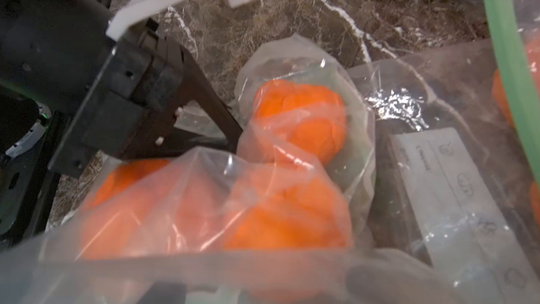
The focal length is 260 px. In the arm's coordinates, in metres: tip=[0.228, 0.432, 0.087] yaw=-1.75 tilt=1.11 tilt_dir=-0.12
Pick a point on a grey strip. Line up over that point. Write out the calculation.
Grey strip: at (453, 198)
Where the gripper would land: (281, 300)
Error right in the image ≈ 0.117 m
Error up in the image ≈ 0.054 m
Image right, in the arm's axes = (cos(yaw), sin(yaw)) = (cos(-1.75), sin(-1.75)) = (-0.178, -0.984)
Image up, in the arm's axes = (-sin(yaw), cos(yaw)) = (0.984, -0.178)
Move = error right × image right + error up × image up = 0.117 × (-0.178, -0.984) + 0.054 × (0.984, -0.178) = (0.032, -0.125) m
Goal = tip + move = (0.228, 0.432) + (0.032, -0.125) = (0.260, 0.307) m
Length of the move = √(0.032² + (-0.125)²) = 0.129 m
Lined up before moving (within 0.02 m)? 0.129 ≥ 0.02, so no
